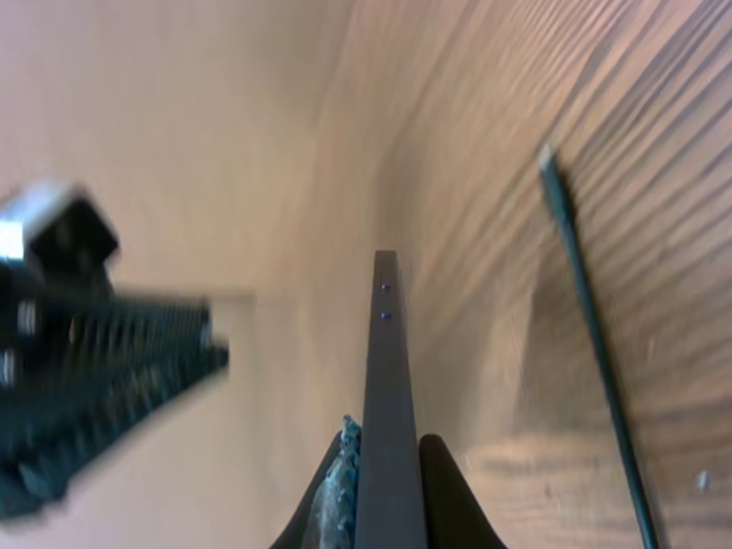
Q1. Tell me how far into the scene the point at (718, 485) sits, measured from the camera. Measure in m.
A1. It's roughly 0.137 metres from the lens.

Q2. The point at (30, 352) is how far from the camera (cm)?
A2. Estimated at 18.2 centimetres.

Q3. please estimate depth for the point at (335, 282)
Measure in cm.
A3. Its depth is about 47.6 centimetres.

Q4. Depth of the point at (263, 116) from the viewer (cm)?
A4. It's about 54.1 centimetres away.

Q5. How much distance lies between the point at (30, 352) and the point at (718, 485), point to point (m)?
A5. It comes to 0.222 metres.

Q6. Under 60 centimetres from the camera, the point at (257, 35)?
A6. yes

